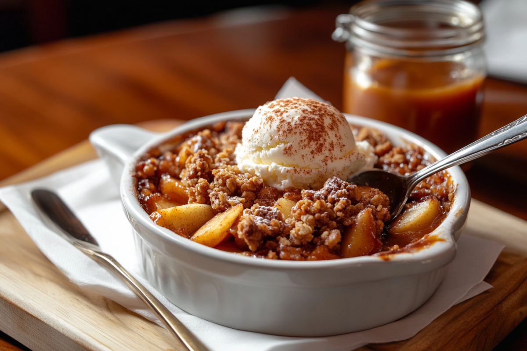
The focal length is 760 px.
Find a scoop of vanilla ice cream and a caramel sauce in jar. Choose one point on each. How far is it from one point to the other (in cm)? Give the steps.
Scoop of vanilla ice cream: at (297, 145), depth ≈ 35.5 cm
Caramel sauce in jar: at (418, 98), depth ≈ 43.4 cm
Difference across the image ≈ 7.8 cm
Depth difference = 43.4 - 35.5 = 7.9 cm
Straight-line distance = √(difference across the image² + depth difference²) = √(7.8² + 7.9²) = 11.1 cm
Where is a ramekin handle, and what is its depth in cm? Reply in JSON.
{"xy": [118, 145], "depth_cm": 40.7}
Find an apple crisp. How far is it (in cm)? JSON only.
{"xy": [273, 213], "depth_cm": 32.5}
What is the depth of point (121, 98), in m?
0.557
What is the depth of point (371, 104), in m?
0.451
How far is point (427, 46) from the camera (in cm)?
42.8
